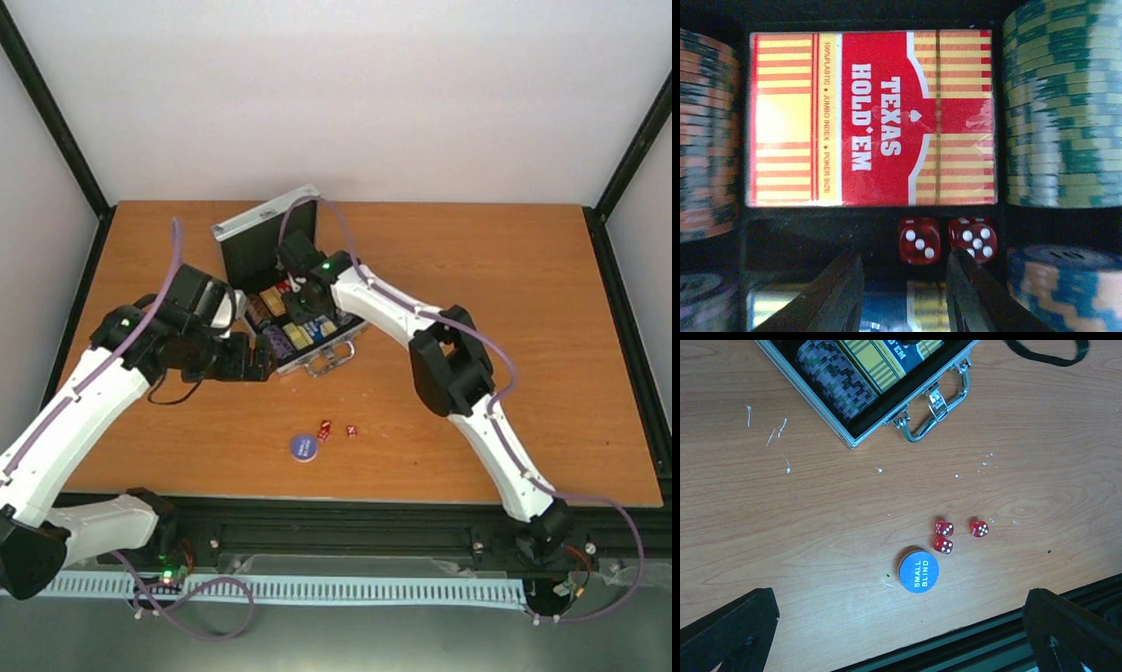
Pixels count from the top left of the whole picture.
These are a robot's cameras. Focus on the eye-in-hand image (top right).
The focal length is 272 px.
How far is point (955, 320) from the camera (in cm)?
8.4
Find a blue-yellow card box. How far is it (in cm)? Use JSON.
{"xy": [901, 304], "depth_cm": 9.8}
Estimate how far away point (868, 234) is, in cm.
11.9
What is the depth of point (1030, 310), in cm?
8.9
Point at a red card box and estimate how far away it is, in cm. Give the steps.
Location: (869, 117)
Endpoints: (750, 120), (992, 116)
Apparent size = √((992 - 750)² + (120 - 116)²) = 242 px
True size ≈ 8.9 cm
Distance = focal length · true size / apparent size = 272 · 8.9 / 242 = 10.0 cm
